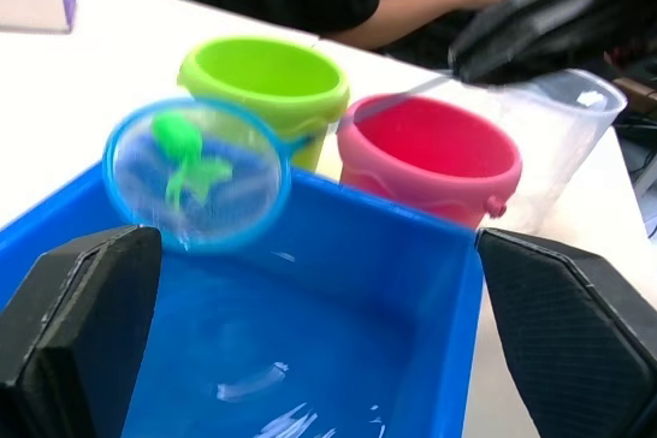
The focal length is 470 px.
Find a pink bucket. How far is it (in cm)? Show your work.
Position in the image: (456, 184)
Edge pixels: (345, 126), (517, 185)
Span in the image = sqrt((517 - 345)^2 + (185 - 126)^2) = 182 px
True span: about 9.9 cm
Distance = focal length * true span / span in the image = 470 * 9.9 / 182 = 25.6 cm
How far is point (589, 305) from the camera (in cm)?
6.5
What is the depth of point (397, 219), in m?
0.234
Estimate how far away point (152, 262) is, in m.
0.095
